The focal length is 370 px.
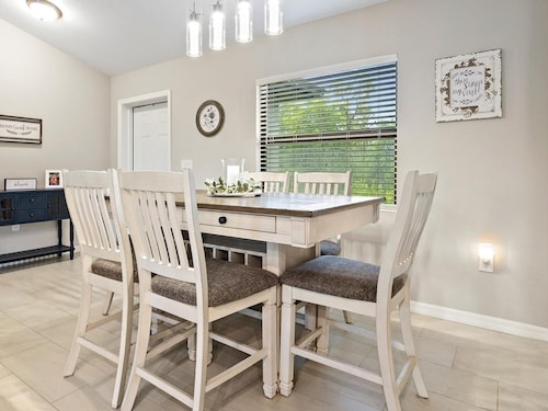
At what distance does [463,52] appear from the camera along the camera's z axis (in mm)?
2567

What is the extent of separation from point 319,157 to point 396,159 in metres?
0.68

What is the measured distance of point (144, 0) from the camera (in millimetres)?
3285

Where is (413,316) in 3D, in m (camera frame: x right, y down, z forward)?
(1.03, 0.82, 2.75)

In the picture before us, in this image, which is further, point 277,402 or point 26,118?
point 26,118

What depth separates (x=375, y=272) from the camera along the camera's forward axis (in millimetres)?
1651

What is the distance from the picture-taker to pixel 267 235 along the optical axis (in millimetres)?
1533

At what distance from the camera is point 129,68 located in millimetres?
4707

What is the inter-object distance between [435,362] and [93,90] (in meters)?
4.92

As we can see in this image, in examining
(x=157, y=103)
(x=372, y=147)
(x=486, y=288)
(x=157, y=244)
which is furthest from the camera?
(x=157, y=103)

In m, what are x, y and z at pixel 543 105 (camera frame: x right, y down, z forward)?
(1.63, -0.60, 2.33)

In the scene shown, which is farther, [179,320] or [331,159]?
[331,159]

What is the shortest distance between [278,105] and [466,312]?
231 centimetres

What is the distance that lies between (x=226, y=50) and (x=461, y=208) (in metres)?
2.71

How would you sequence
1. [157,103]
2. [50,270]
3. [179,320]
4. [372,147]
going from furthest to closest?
[157,103] → [50,270] → [372,147] → [179,320]

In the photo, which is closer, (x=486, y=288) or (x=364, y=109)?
(x=486, y=288)

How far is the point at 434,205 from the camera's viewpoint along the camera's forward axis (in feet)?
8.89

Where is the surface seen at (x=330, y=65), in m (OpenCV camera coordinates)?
(0.47, -1.16, 3.14)

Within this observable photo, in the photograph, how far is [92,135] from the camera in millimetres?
4914

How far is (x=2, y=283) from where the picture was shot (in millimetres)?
3443

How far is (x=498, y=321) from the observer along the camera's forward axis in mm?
2501

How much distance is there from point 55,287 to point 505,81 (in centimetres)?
389

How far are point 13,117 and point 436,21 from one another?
169 inches
